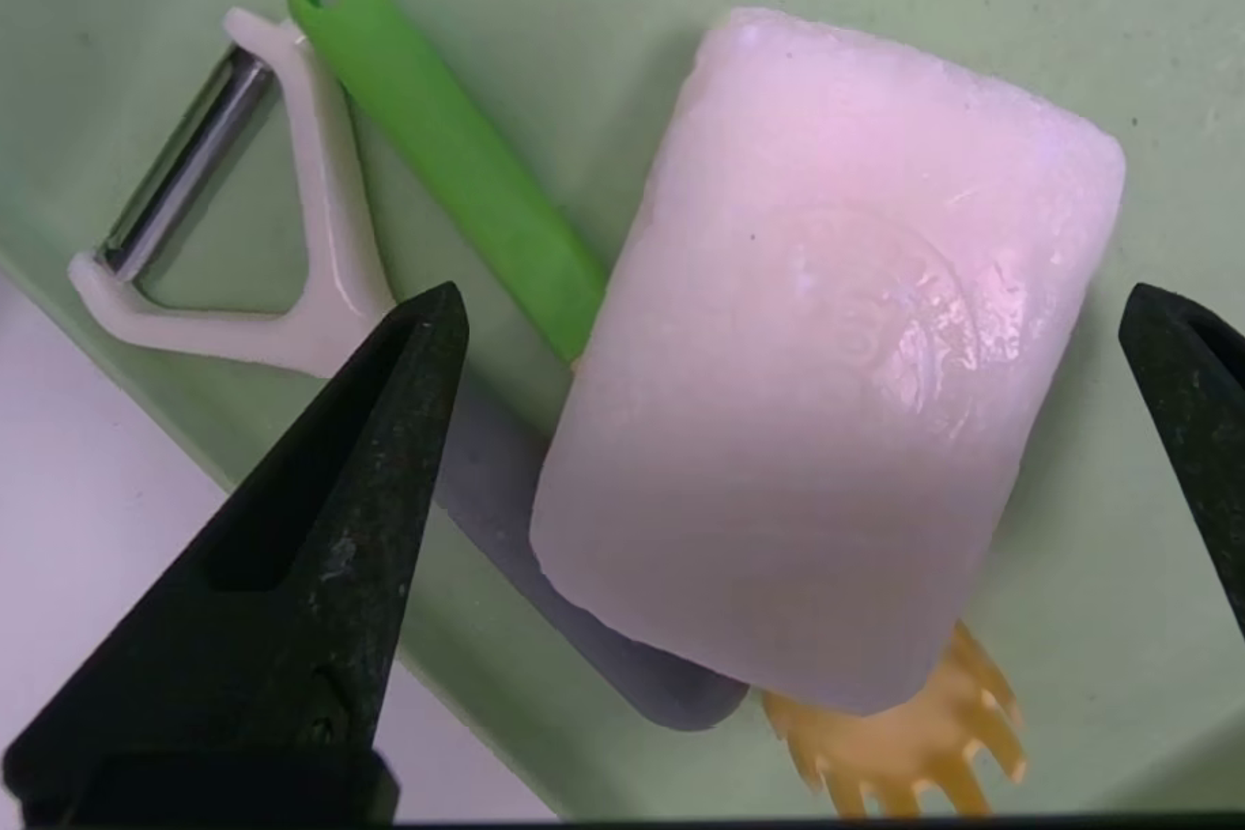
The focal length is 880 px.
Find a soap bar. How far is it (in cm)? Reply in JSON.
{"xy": [819, 354], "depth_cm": 10.6}
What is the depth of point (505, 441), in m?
0.150
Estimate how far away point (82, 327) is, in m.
0.171
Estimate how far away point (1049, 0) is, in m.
0.130
